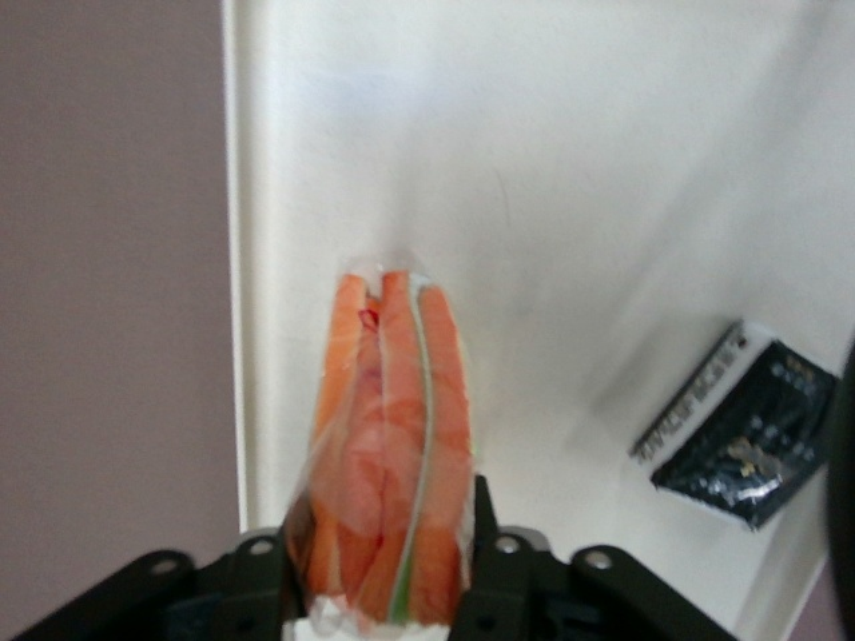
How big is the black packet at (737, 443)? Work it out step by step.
Real span ≈ 6.7 cm
Edge pixels: (693, 499), (806, 358)
Apparent span = √((806 - 693)² + (499 - 358)²) = 181 px
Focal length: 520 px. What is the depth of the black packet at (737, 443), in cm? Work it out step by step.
Depth = focal length · real span / apparent span = 520 · 6.7 / 181 = 19.2 cm
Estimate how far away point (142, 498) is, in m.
0.23
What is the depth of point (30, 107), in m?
0.17
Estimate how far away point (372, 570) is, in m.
0.11
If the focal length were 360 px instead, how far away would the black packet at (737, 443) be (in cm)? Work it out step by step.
Depth = focal length · real span / apparent span = 360 · 6.7 / 181 = 13.3 cm
